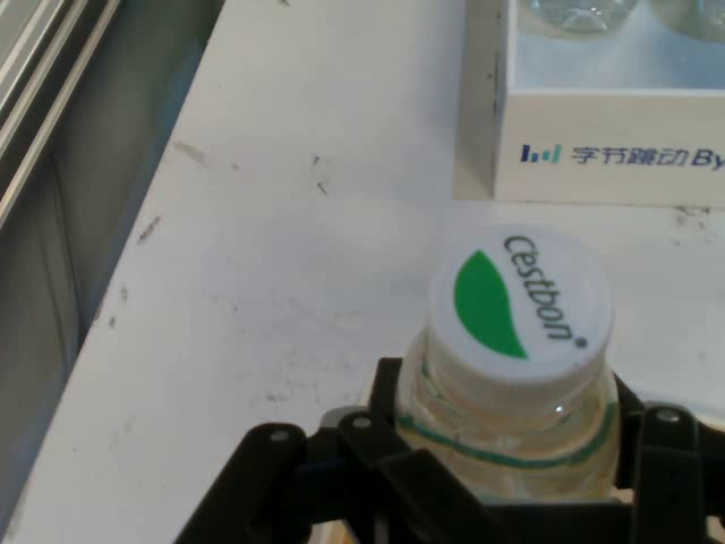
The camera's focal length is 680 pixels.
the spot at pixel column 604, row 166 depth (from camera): 12.9 in
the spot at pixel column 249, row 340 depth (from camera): 13.4 in
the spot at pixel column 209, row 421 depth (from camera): 12.7 in
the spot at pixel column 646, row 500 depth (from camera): 4.0 in
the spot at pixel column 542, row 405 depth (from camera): 5.0 in
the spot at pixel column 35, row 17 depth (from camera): 19.2 in
